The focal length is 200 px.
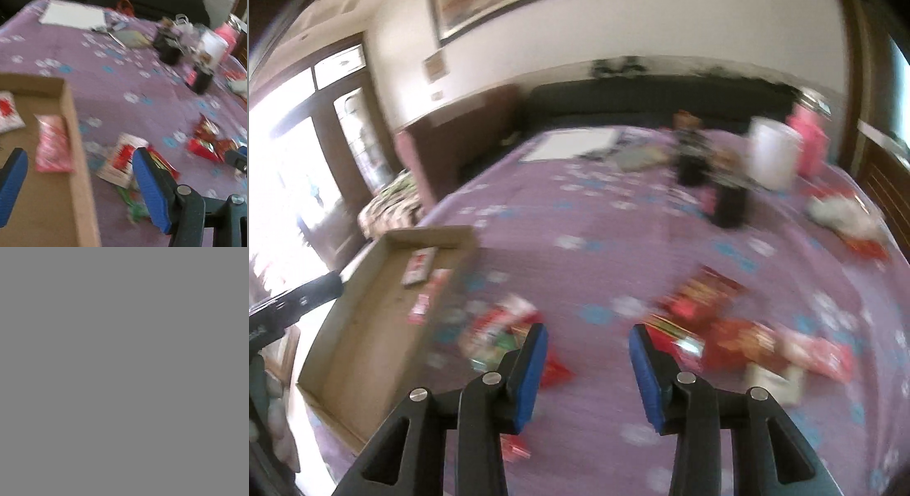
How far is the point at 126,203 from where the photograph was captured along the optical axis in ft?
0.752

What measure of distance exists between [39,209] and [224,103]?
467 mm

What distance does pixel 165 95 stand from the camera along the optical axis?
1.303 feet

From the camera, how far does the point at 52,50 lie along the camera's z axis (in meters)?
0.372

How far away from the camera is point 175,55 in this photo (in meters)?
0.479

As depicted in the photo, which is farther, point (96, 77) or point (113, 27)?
point (113, 27)

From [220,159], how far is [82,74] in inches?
11.77

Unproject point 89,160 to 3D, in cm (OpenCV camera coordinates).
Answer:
(-4.2, 4.8, 25.1)

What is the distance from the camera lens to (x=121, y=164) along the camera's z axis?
24.4cm

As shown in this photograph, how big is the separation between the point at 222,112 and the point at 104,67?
0.300 meters

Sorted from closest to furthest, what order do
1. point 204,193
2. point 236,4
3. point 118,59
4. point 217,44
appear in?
1. point 204,193
2. point 118,59
3. point 217,44
4. point 236,4

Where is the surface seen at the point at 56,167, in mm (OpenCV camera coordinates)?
(-72, 50, 206)

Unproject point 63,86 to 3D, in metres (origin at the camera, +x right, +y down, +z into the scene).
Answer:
(-0.088, -0.054, 0.278)

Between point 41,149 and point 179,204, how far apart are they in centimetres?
18.2

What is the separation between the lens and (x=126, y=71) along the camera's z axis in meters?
0.410

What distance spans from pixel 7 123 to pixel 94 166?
0.125 meters

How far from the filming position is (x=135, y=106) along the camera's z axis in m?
0.347

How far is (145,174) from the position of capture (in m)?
0.100

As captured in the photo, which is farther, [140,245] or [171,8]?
[171,8]

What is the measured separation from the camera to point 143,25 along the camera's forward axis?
619 millimetres

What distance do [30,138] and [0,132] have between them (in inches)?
1.56

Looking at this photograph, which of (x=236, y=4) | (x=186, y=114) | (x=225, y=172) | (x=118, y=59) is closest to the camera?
(x=225, y=172)
